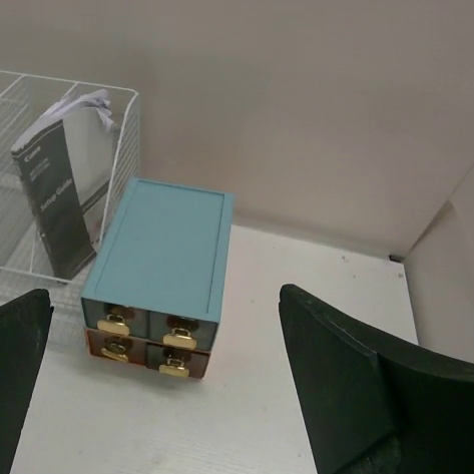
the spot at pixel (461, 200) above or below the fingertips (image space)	above
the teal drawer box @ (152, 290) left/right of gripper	left
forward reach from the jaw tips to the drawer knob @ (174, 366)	12.7 cm
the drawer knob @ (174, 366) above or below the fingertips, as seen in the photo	below
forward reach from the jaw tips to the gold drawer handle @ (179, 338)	12.8 cm
